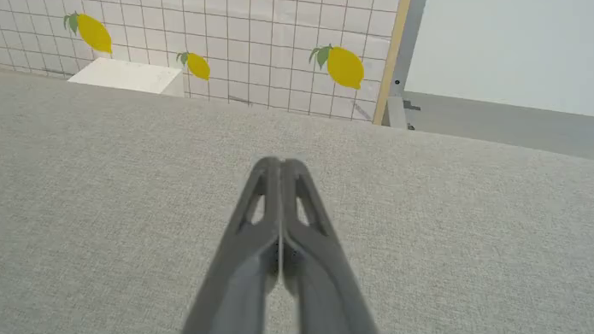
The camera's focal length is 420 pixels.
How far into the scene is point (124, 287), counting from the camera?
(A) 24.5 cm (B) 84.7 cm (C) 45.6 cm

A

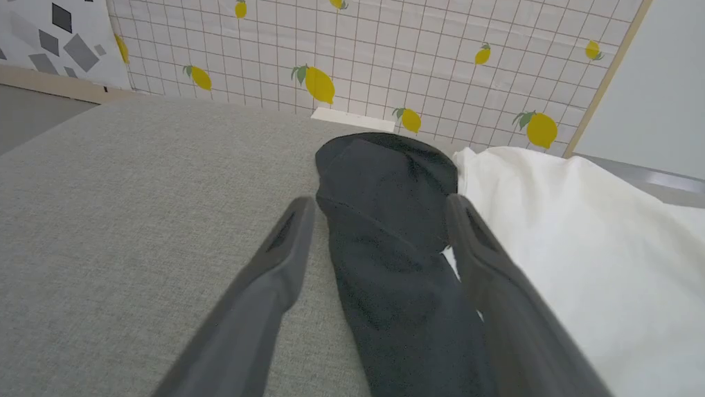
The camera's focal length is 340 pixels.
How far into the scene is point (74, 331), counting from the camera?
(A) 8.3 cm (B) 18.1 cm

B

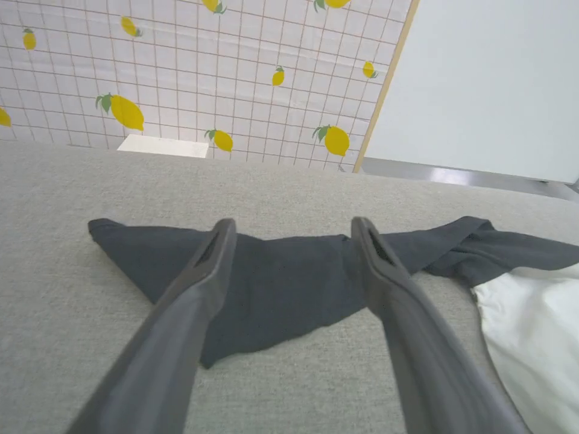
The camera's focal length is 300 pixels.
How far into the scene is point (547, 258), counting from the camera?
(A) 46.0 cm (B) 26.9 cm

B

